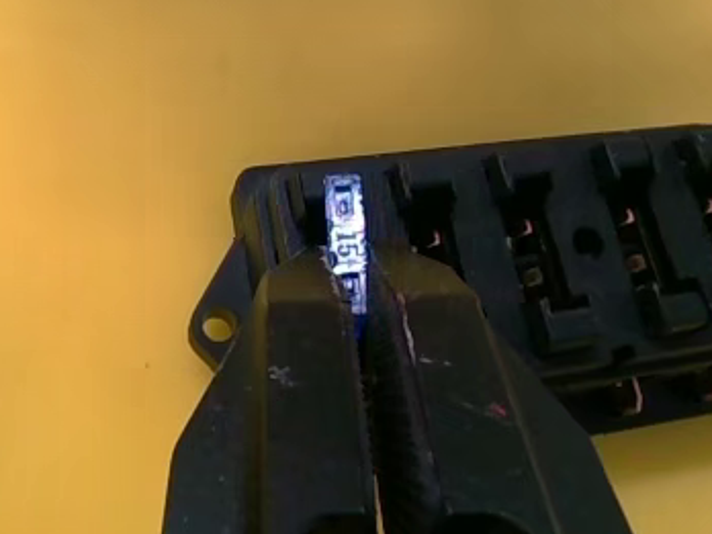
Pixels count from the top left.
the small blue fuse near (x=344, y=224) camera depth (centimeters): 10.1
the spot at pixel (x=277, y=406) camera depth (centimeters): 6.5
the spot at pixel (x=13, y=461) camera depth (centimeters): 11.4
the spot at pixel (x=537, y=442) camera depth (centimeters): 6.7
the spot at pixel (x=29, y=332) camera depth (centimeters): 12.0
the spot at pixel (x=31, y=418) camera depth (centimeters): 11.6
